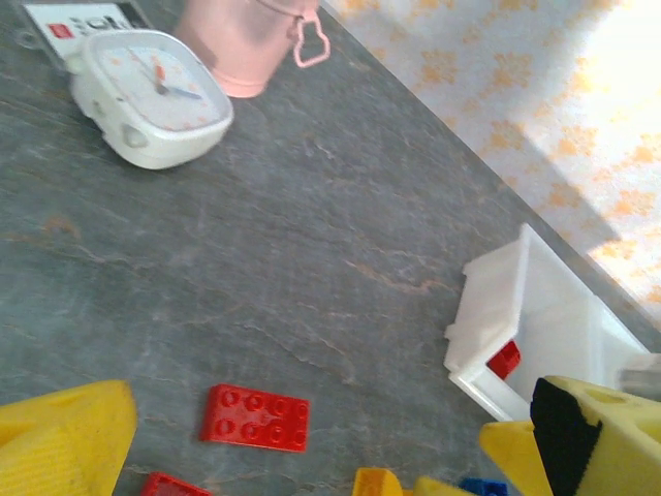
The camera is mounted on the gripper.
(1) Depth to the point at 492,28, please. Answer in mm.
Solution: 498 millimeters
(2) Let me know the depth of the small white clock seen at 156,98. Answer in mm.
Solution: 278 millimeters
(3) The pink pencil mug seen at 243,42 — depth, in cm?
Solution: 32 centimeters
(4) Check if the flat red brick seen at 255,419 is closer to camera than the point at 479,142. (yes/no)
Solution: Yes
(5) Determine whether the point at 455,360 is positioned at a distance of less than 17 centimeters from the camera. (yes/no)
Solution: No
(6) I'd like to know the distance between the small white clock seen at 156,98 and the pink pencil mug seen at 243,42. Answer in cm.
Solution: 9 centimeters
